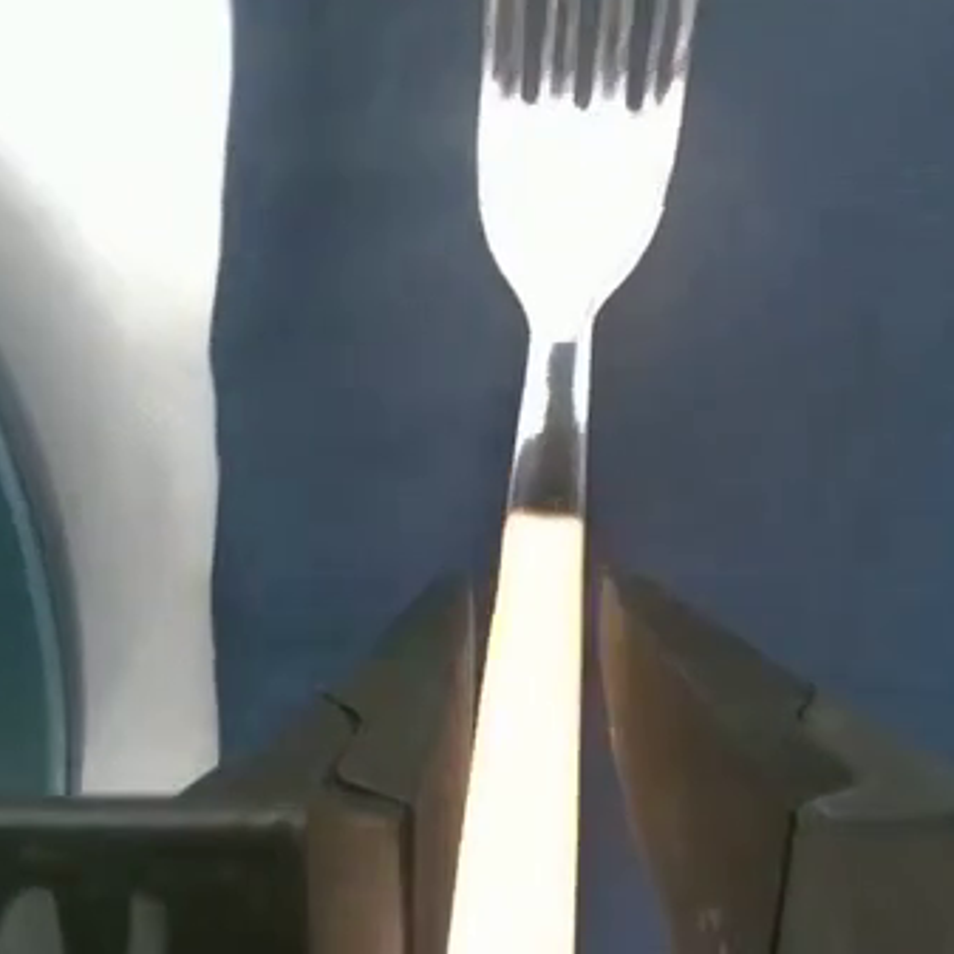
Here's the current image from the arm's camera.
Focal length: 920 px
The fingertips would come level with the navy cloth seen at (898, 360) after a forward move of 0.6 inches.
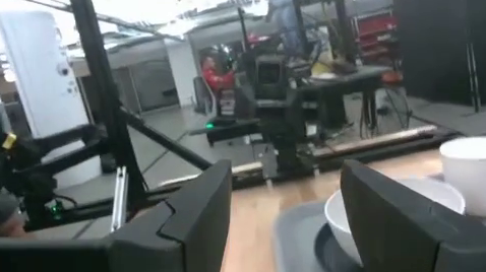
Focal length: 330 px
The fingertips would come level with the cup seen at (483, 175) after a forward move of 10.8 inches.
